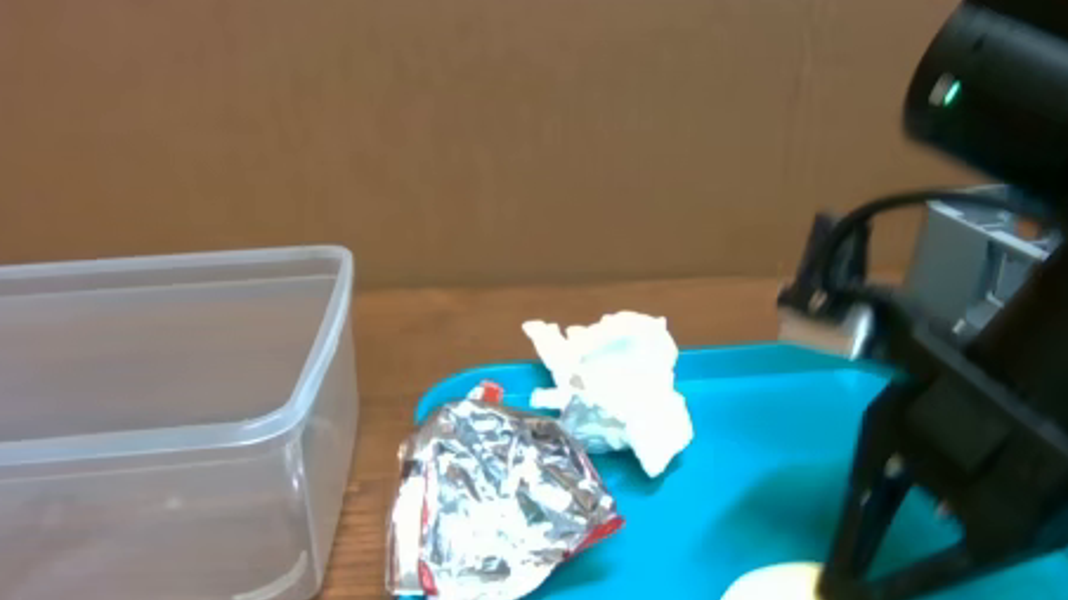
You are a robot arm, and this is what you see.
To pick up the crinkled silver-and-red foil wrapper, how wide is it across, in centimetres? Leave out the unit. 9.3
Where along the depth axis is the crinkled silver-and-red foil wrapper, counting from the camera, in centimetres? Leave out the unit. 32.1
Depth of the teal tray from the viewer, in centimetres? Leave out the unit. 36.8
